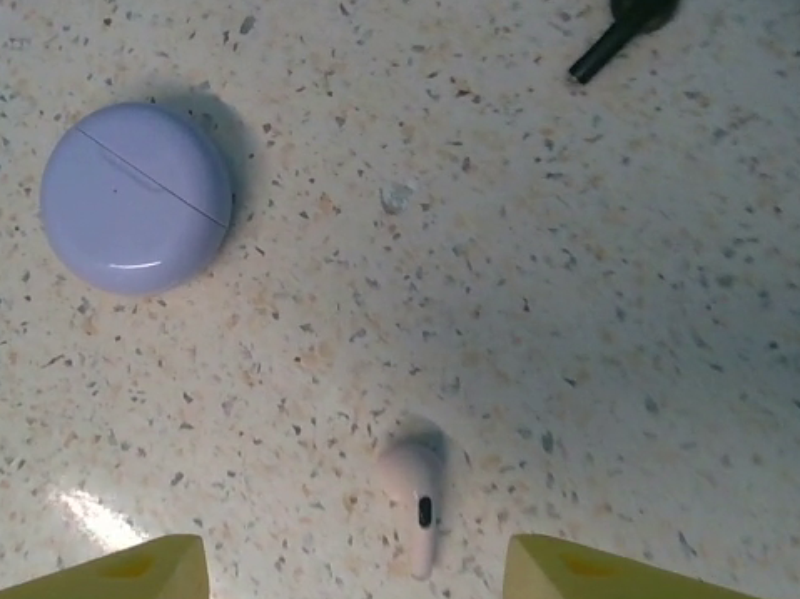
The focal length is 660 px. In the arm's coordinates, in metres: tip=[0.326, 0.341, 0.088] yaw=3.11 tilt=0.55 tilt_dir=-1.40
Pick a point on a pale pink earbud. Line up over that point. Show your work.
Pale pink earbud: pixel (413, 501)
Going straight down, the gripper lands at: (388, 486)
Offset right in the image ≈ 0.006 m
Offset up in the image ≈ -0.004 m
Image right, in the arm's axes = (cos(yaw), sin(yaw)) = (cos(3.11), sin(3.11)) = (-1.000, 0.032)
Image up, in the arm's axes = (-sin(yaw), cos(yaw)) = (-0.032, -1.000)
Move = offset right × image right + offset up × image up = 0.006 × (-1.000, 0.032) + (-0.004) × (-0.032, -1.000) = (-0.006, 0.004) m
Target = tip + move = (0.326, 0.341) + (-0.006, 0.004) = (0.320, 0.345) m
Distance to move = √((-0.006)² + 0.004²) = 0.007 m
Lined up before moving (within 0.02 m)? 0.007 < 0.02, so yes
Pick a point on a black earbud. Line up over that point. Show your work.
Black earbud: pixel (627, 9)
Going straight down, the gripper lands at: (388, 486)
Offset right in the image ≈ 0.059 m
Offset up in the image ≈ 0.114 m
Image right, in the arm's axes = (cos(yaw), sin(yaw)) = (cos(3.11), sin(3.11)) = (-1.000, 0.032)
Image up, in the arm's axes = (-sin(yaw), cos(yaw)) = (-0.032, -1.000)
Move = offset right × image right + offset up × image up = 0.059 × (-1.000, 0.032) + 0.114 × (-0.032, -1.000) = (-0.063, -0.112) m
Target = tip + move = (0.326, 0.341) + (-0.063, -0.112) = (0.263, 0.229) m
Distance to move = √((-0.063)² + (-0.112)²) = 0.129 m
Lined up before moving (within 0.02 m)? 0.129 ≥ 0.02, so no
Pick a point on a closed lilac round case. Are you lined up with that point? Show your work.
Closed lilac round case: pixel (137, 194)
Going straight down, the gripper lands at: (388, 486)
Offset right in the image ≈ -0.059 m
Offset up in the image ≈ 0.072 m
Image right, in the arm's axes = (cos(yaw), sin(yaw)) = (cos(3.11), sin(3.11)) = (-1.000, 0.032)
Image up, in the arm's axes = (-sin(yaw), cos(yaw)) = (-0.032, -1.000)
Move = offset right × image right + offset up × image up = -0.059 × (-1.000, 0.032) + 0.072 × (-0.032, -1.000) = (0.057, -0.074) m
Target = tip + move = (0.326, 0.341) + (0.057, -0.074) = (0.383, 0.267) m
Distance to move = √(0.057² + (-0.074)²) = 0.093 m
Lined up (within 0.02 m)? 0.093 ≥ 0.02, so no
